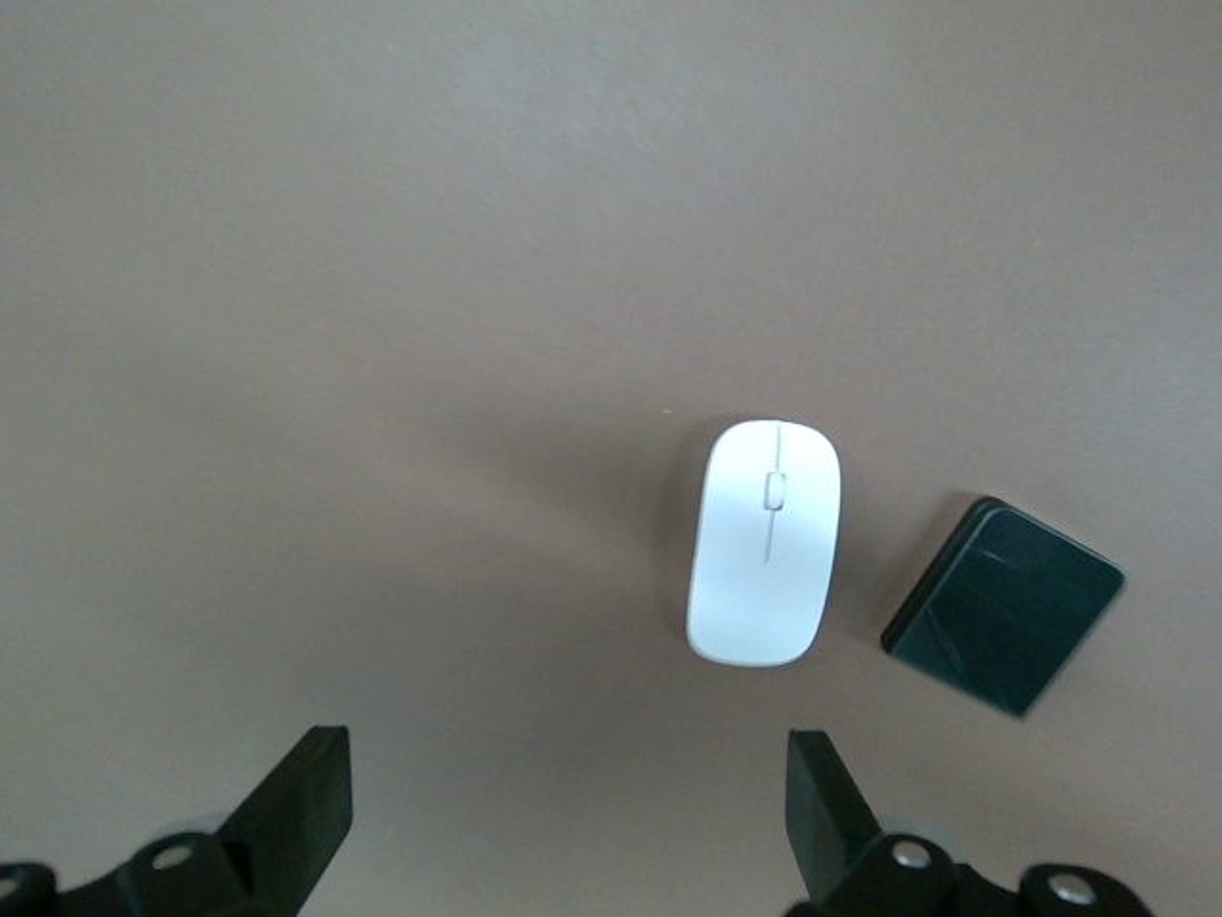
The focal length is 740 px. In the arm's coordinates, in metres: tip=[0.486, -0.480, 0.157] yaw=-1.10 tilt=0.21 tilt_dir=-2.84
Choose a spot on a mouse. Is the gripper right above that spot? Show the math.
Mouse: pixel (764, 539)
Spot straight below the gripper: (606, 497)
Offset right in the picture ≈ 0.066 m
Offset up in the picture ≈ -0.010 m
Picture right, in the arm's axes = (cos(yaw), sin(yaw)) = (cos(-1.10), sin(-1.10)) = (0.454, -0.891)
Picture up, in the arm's axes = (-sin(yaw), cos(yaw)) = (0.891, 0.454)
Move = offset right × picture right + offset up × picture up = 0.066 × (0.454, -0.891) + (-0.010) × (0.891, 0.454) = (0.021, -0.063) m
New position = tip + move = (0.486, -0.480) + (0.021, -0.063) = (0.507, -0.543) m
Length of the move = √(0.021² + (-0.063)²) = 0.066 m
Lined up (within 0.02 m)? 0.066 ≥ 0.02, so no
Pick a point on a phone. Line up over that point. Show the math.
Phone: pixel (1003, 604)
Spot straight below the gripper: (606, 497)
Offset right in the picture ≈ 0.171 m
Offset up in the picture ≈ -0.046 m
Picture right, in the arm's axes = (cos(yaw), sin(yaw)) = (cos(-1.10), sin(-1.10)) = (0.454, -0.891)
Picture up, in the arm's axes = (-sin(yaw), cos(yaw)) = (0.891, 0.454)
Move = offset right × picture right + offset up × picture up = 0.171 × (0.454, -0.891) + (-0.046) × (0.891, 0.454) = (0.037, -0.173) m
New position = tip + move = (0.486, -0.480) + (0.037, -0.173) = (0.523, -0.653) m
Length of the move = √(0.037² + (-0.173)²) = 0.177 m
Lined up already (within 0.02 m)? 0.177 ≥ 0.02, so no
